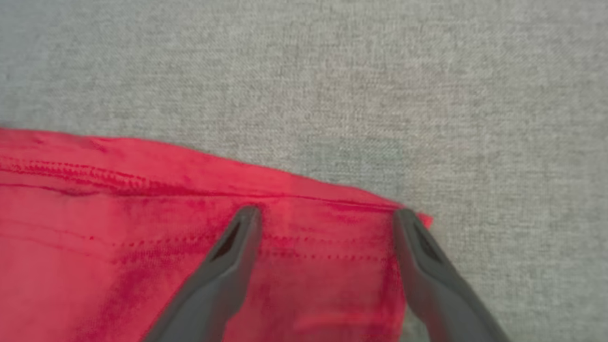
How far is point (179, 7) from where the picture was taken?
A: 302 mm B: 107 mm C: 214 mm D: 151 mm
D
Work out how far point (280, 37) is from the camera's viewpoint.
A: 59 mm B: 136 mm C: 89 mm
B
Tell me how far into the scene point (187, 91) sits, measured from the camera.
A: 15 mm B: 31 mm C: 66 mm D: 140 mm
D
Report the depth value at point (226, 20).
A: 145 mm B: 78 mm C: 271 mm D: 42 mm
A
How far does point (212, 37) lie from the point of view of this shot?
A: 301 mm B: 69 mm C: 33 mm D: 144 mm
D
What's the z-distance of point (207, 67) from the camera?
A: 141 mm B: 87 mm
A
